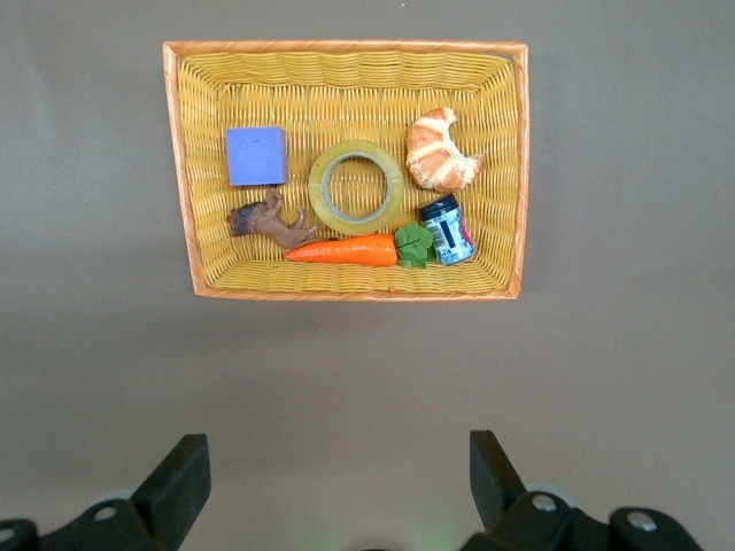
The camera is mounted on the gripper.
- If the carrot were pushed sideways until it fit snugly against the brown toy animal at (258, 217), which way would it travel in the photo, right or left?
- Left.
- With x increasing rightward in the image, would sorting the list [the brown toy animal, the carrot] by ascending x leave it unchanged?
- Yes.
